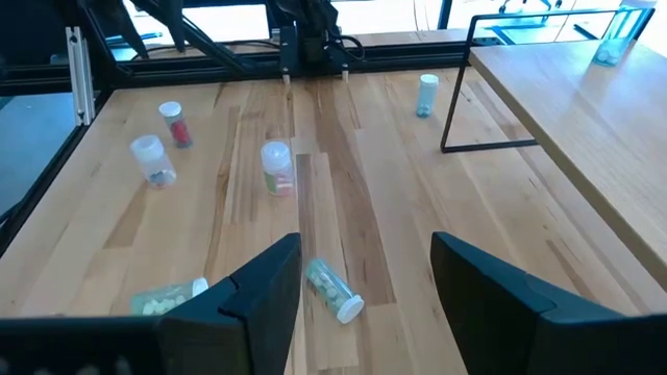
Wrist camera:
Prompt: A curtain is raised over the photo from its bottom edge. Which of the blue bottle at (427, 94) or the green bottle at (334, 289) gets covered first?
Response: The green bottle.

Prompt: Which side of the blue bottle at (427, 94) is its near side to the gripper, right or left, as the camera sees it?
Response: Left.

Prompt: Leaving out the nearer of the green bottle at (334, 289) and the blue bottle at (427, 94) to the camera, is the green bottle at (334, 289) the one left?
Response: No.

